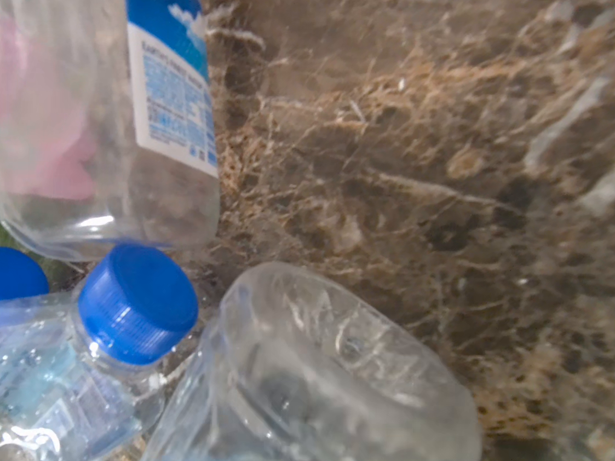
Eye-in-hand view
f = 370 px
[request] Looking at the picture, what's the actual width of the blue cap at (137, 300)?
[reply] 3.0 cm
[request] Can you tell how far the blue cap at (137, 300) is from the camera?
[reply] 9.8 cm
